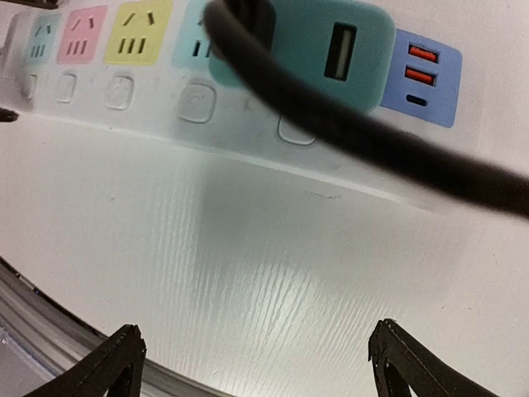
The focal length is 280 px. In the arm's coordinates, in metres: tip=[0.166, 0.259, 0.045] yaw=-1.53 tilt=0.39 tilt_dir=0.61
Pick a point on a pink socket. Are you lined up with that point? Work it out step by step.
Pink socket: pixel (83, 28)
Going straight down, the gripper lands at: (278, 285)
Gap right in the picture ≈ -0.099 m
Gap up in the picture ≈ 0.141 m
Picture right, in the arm's axes = (cos(yaw), sin(yaw)) = (cos(-1.53), sin(-1.53)) = (0.041, -0.999)
Picture up, in the arm's axes = (-sin(yaw), cos(yaw)) = (0.999, 0.041)
Move = gap right × picture right + gap up × picture up = -0.099 × (0.041, -0.999) + 0.141 × (0.999, 0.041) = (0.137, 0.105) m
Target = tip + move = (0.166, 0.259) + (0.137, 0.105) = (0.303, 0.364) m
Distance to move = √(0.137² + 0.105²) = 0.173 m
Lined up (within 0.02 m)? 0.173 ≥ 0.02, so no
